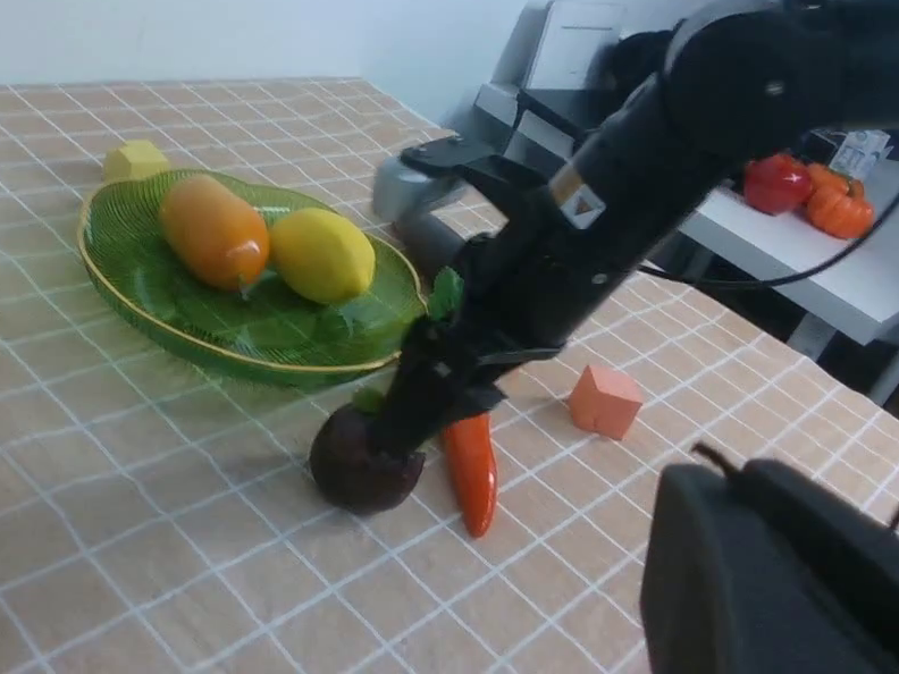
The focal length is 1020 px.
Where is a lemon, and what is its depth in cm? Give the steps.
Pixel: (322, 253)
Endpoints: (269, 257), (376, 257)
Span in pixels = 376 − 269 = 107 px
Real span ≈ 7.5 cm
Depth = focal length × real span / span in pixels = 1020 × 7.5 / 107 = 71.5 cm
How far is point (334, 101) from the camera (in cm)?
120.6
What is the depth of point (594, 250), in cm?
43.5
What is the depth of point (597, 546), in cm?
66.0
